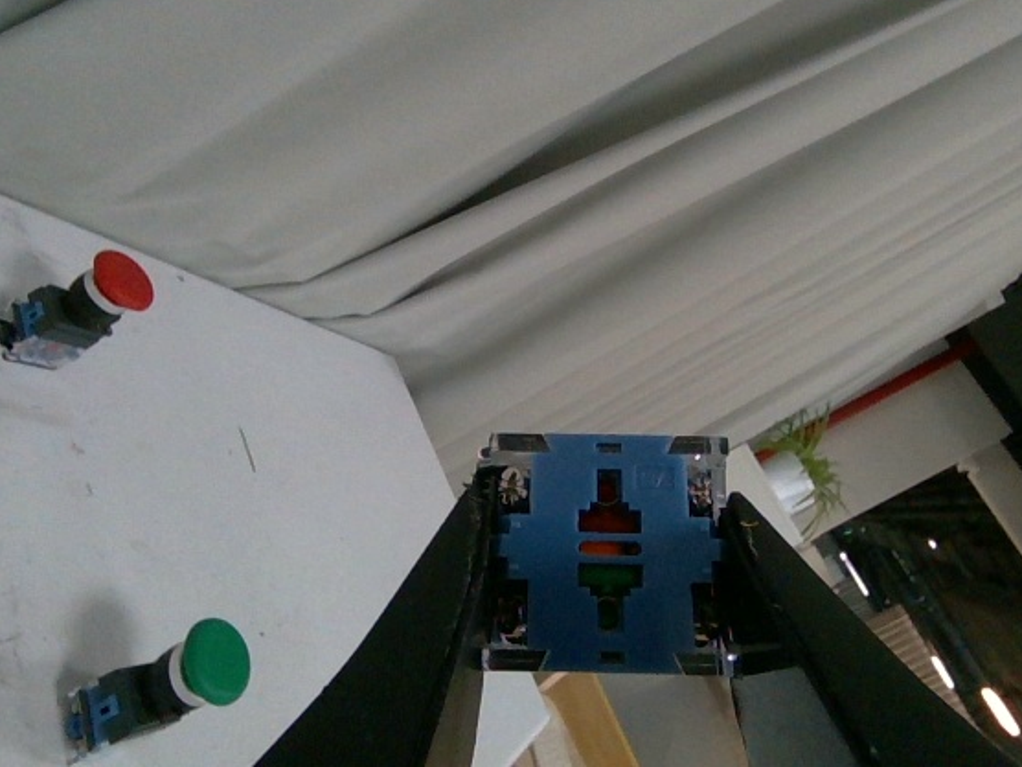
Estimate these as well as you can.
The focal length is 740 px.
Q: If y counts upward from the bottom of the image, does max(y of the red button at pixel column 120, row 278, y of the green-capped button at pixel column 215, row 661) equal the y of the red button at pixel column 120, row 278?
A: Yes
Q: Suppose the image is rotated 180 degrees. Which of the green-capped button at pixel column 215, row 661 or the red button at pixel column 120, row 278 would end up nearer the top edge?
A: The green-capped button
